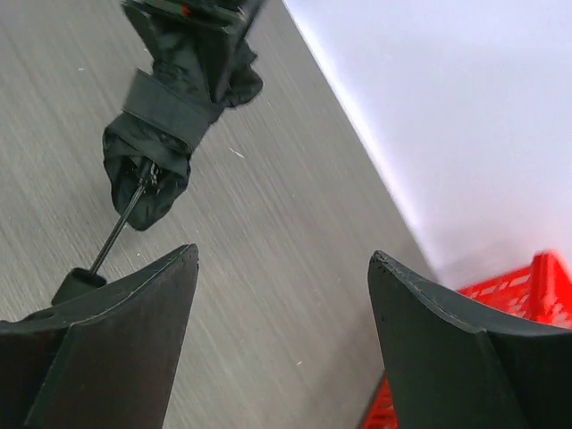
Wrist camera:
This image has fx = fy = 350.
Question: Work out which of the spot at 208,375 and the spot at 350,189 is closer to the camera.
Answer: The spot at 208,375.

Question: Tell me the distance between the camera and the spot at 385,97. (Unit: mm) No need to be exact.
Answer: 721 mm.

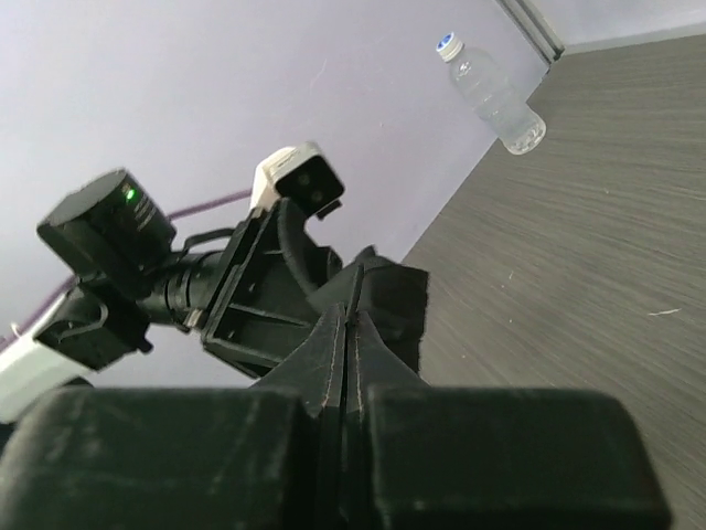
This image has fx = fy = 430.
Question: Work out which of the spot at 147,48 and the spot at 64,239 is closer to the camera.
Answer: The spot at 64,239.

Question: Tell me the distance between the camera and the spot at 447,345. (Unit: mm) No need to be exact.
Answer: 566 mm.

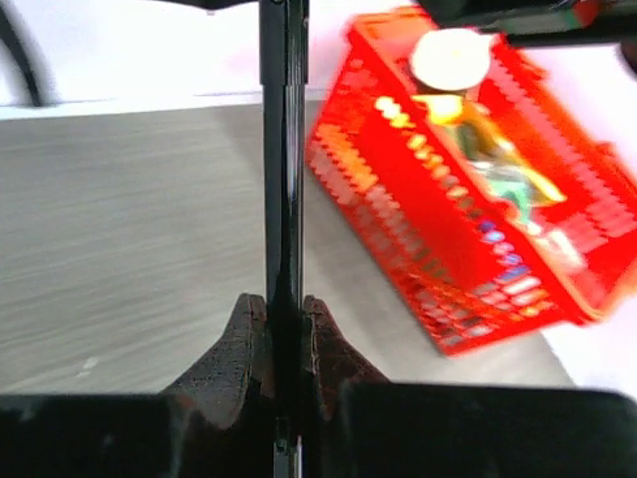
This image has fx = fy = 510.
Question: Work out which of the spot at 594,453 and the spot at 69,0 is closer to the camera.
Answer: The spot at 594,453.

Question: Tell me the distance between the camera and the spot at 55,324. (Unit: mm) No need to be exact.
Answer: 514 mm.

